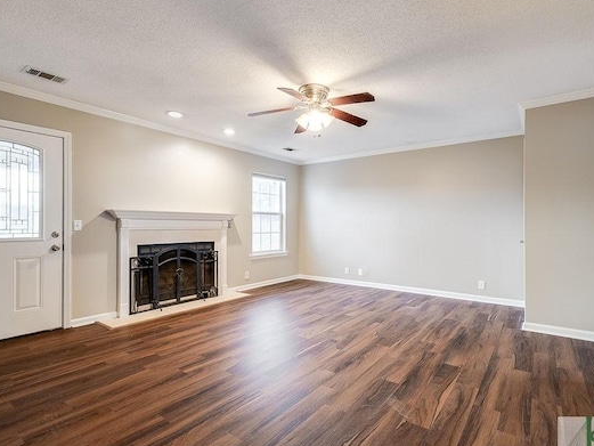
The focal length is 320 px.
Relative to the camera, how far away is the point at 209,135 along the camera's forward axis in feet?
16.9

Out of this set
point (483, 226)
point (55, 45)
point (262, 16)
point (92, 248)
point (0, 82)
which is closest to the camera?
point (262, 16)

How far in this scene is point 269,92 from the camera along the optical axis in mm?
3432

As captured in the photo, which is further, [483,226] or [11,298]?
[483,226]

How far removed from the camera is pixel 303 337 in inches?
133

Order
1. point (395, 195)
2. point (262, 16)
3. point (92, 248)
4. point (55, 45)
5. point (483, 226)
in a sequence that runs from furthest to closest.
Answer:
point (395, 195) > point (483, 226) > point (92, 248) > point (55, 45) > point (262, 16)

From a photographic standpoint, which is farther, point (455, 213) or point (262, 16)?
point (455, 213)

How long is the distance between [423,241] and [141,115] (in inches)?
183

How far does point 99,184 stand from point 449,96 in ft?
13.9

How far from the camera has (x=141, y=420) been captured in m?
2.00

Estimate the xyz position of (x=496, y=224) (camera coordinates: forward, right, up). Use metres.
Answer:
(4.72, 3.05, -0.02)

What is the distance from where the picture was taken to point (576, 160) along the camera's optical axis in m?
3.22

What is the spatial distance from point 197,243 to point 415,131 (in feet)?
12.3

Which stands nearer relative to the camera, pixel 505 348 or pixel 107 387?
pixel 107 387

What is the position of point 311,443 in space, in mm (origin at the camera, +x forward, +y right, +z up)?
(1744, 86, -1201)

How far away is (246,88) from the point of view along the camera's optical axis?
332 centimetres

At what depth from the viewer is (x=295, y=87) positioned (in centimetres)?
324

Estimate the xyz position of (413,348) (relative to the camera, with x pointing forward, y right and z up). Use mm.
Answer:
(3041, 1135, -1216)

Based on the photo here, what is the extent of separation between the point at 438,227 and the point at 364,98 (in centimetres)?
331

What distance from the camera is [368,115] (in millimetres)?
4050

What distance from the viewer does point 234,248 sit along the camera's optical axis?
5727mm

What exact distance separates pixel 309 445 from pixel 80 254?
11.7ft

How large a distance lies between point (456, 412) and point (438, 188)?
3.99m
